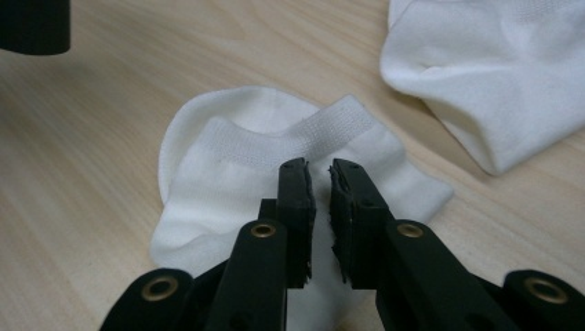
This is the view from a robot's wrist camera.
The depth at the spot at (547, 64) is 119mm.
The front-to-back separation from the spot at (149, 239) back to the spot at (353, 76) is 28mm.
The spot at (522, 250) appears at a camera distance of 103mm.
From the lens, the spot at (381, 79) is about 142mm away.
The spot at (425, 134) has a depth from the camera of 127mm.
In this image, the depth of the spot at (320, 102) is roughly 138mm.
